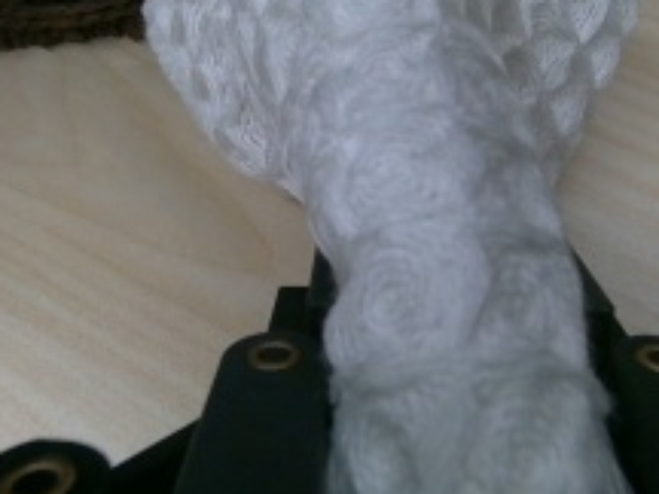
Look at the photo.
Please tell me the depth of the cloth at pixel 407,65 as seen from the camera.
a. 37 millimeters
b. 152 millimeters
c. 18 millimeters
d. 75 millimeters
d. 75 millimeters
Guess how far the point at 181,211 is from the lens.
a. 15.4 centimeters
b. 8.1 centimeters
a. 15.4 centimeters
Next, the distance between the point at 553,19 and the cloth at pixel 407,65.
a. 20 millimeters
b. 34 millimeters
b. 34 millimeters
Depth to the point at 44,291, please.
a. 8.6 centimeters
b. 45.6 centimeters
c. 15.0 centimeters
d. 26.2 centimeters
c. 15.0 centimeters
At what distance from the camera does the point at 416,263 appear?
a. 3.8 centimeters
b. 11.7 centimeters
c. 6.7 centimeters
c. 6.7 centimeters
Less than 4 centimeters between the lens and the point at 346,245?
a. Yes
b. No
b. No
